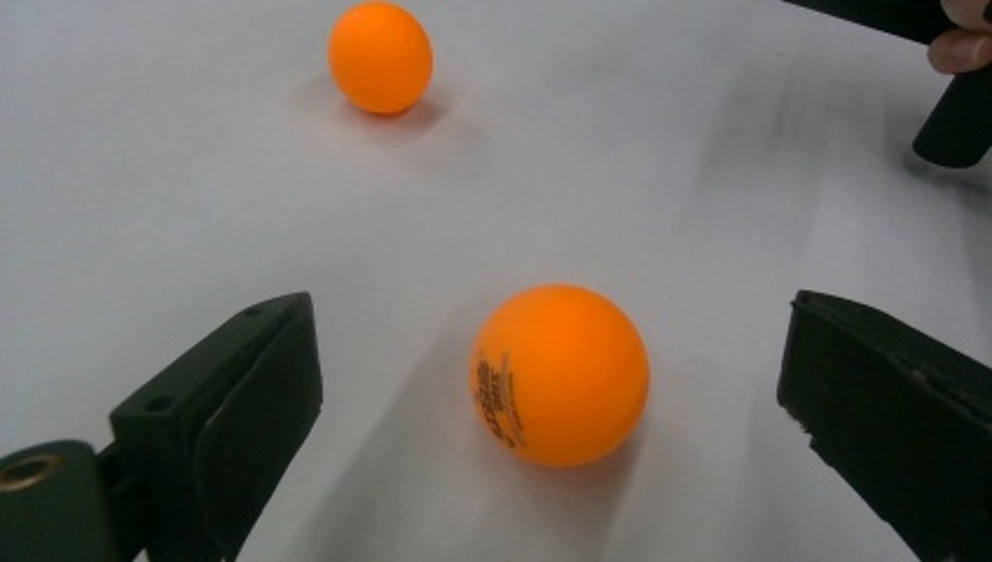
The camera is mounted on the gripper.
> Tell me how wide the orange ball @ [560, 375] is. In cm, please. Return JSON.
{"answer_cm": 3.7}
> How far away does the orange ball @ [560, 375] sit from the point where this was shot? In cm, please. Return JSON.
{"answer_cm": 9.7}
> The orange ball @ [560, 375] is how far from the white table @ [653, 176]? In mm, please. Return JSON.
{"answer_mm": 132}
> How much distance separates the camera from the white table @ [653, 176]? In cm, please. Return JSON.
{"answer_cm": 20.3}
